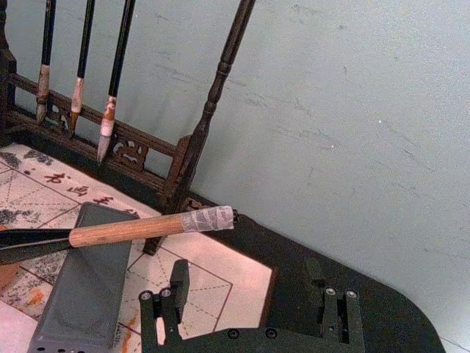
teleop here, will the handle seen at (214, 218) fit between the pads at 2.9 cm open? (yes/no)

yes

What distance separates the handle seen at (214, 218) from the camera, in cm?

18.0

